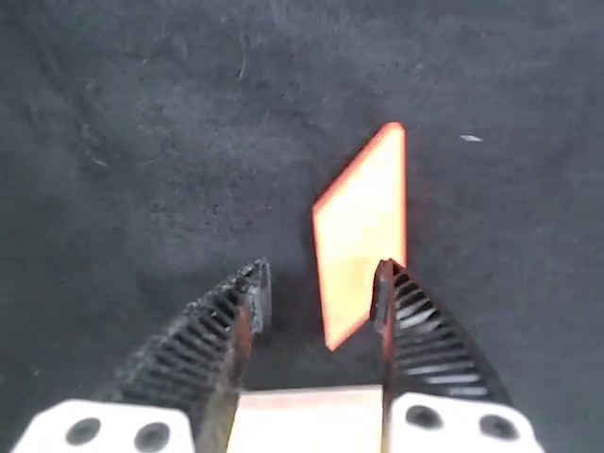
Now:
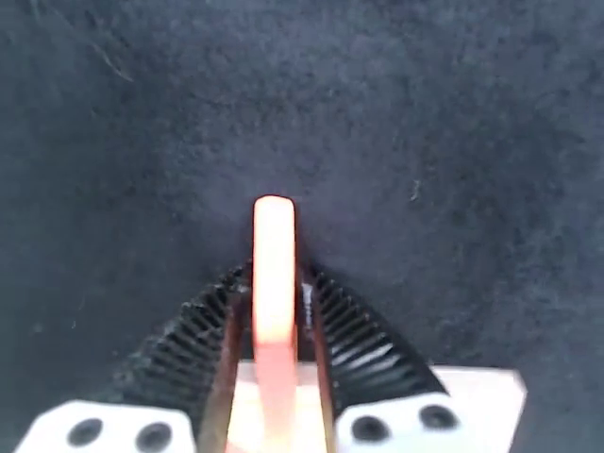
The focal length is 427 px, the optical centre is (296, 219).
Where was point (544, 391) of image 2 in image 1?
hidden
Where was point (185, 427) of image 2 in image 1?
on the gripper
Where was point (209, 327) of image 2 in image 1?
on the gripper
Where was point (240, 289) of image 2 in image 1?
on the gripper
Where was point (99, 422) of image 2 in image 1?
on the gripper
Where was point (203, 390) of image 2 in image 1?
on the gripper
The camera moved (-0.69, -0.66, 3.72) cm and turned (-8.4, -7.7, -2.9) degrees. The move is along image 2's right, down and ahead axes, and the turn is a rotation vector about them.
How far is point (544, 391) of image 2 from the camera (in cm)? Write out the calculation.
In image 1: hidden, so can't triangulate
Estimated depth: about 14.5 cm
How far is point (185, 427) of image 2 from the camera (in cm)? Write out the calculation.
In image 1: it moves with the camera, so can't triangulate
Estimated depth: about 7.5 cm
